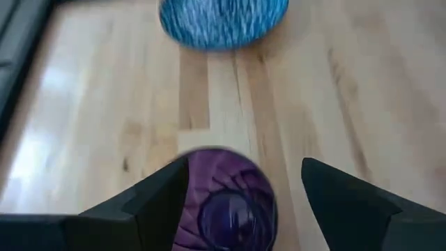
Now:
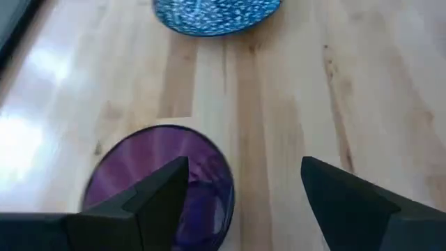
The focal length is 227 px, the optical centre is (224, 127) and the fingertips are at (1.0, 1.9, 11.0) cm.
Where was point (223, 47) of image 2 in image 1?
[232, 58]
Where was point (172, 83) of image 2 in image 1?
[187, 96]
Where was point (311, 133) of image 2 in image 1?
[325, 137]
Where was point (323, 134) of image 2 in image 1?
[336, 138]
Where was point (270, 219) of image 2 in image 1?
[294, 219]
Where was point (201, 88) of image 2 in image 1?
[216, 99]
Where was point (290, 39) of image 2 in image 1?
[295, 47]
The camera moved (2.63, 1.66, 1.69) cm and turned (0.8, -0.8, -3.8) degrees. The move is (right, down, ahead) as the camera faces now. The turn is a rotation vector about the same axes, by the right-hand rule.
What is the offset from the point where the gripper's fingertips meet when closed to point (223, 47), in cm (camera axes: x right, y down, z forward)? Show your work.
Match in image 1: (232, 58)
Lens distortion: small
Corrected for the turn = (232, 58) rotated by (-0.8, 0.8, 3.8) degrees = (240, 62)
Parallax in x = 240 - 223 = 17 px
Pixels from centre = 240 - 224 = 16 px
Depth = (focal length * move right - pixels from centre * move ahead) / parallax = (227 * 2.63 - 16 * 1.69) / 17 = (597.01 - 27.04) / 17 = 569.97 / 17 = 33.5 cm
Right of the camera = (x - centre x) * depth / focal length = (223 - 224) * 33.5 / 227 = -0.1 cm
Down from the camera = (y - centre y) * depth / focal length = (47 - 127) * 33.5 / 227 = -11.8 cm
Offset = (right, down, depth) - fingertips = (-0.1, -11.8, 33.5) - (1.0, 1.9, 11.0) = (-1.1, -13.7, 22.5) cm
Between the fingers? no
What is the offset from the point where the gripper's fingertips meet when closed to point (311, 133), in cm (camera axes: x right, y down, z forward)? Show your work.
Match in image 1: (325, 137)
Lens distortion: small
Corrected for the turn = (325, 137) rotated by (-0.8, 0.8, 3.8) degrees = (328, 147)
Parallax in x = 328 - 311 = 17 px
Pixels from centre = 328 - 224 = 104 px
Depth = (focal length * move right - pixels from centre * move ahead) / parallax = (227 * 2.63 - 104 * 1.69) / 17 = (597.01 - 175.76) / 17 = 421.25 / 17 = 24.8 cm
Right of the camera = (x - centre x) * depth / focal length = (311 - 224) * 24.8 / 227 = 9.5 cm
Down from the camera = (y - centre y) * depth / focal length = (133 - 127) * 24.8 / 227 = 0.7 cm
Offset = (right, down, depth) - fingertips = (9.5, 0.7, 24.8) - (1.0, 1.9, 11.0) = (8.5, -1.2, 13.8) cm
Between the fingers? no
